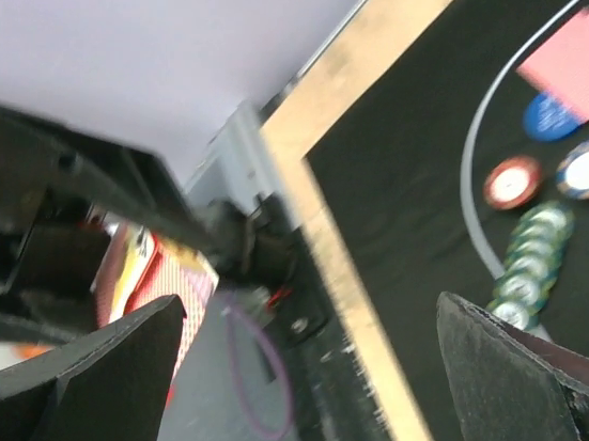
Q1. Width of the blue button please.
A1. roughly 45 millimeters

Q2. Quick one: depth of the blue button?
A2. roughly 388 millimeters

